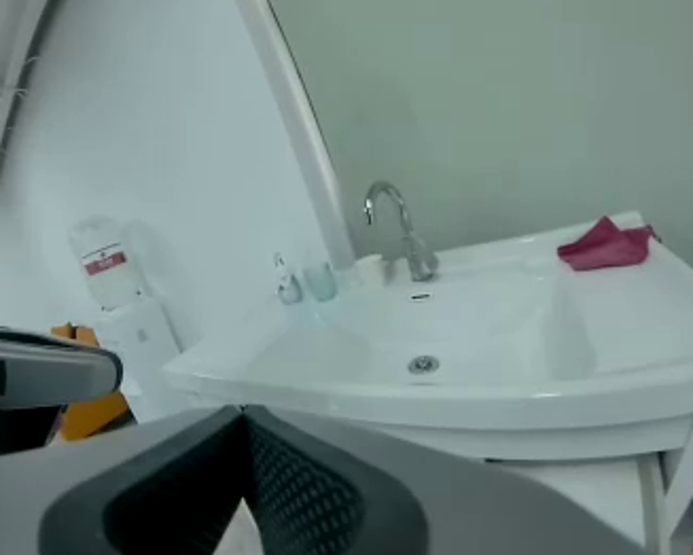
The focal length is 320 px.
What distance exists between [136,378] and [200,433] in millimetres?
1539

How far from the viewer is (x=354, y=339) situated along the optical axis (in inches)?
33.82

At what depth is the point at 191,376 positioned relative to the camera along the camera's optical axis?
61.6 centimetres

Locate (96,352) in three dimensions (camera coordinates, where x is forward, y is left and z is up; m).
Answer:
(0.133, 0.129, -0.044)

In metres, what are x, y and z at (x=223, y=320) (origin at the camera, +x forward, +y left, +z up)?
(1.270, 0.508, -0.191)

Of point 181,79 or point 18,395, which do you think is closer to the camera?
point 18,395

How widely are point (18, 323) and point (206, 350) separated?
3.936m

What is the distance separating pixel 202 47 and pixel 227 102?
239 mm

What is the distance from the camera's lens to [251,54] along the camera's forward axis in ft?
2.675

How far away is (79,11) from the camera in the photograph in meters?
0.971

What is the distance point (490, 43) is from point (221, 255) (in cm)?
110.7

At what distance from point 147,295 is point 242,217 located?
0.798 meters

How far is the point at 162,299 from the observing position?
1.416 meters

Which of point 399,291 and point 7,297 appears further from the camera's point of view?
point 7,297

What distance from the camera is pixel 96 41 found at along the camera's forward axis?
1005 mm

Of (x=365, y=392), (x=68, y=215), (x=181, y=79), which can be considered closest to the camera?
(x=365, y=392)

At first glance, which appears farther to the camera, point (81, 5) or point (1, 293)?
point (1, 293)

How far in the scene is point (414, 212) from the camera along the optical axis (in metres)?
0.997

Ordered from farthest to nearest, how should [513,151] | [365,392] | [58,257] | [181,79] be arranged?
[58,257] > [181,79] > [513,151] > [365,392]

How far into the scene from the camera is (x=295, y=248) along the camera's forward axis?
100.6cm

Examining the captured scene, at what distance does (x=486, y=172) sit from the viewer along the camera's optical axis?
2.892 ft

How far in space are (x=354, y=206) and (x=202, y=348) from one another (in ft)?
2.137

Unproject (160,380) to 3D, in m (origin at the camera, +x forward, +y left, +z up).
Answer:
(1.347, 0.880, -0.528)
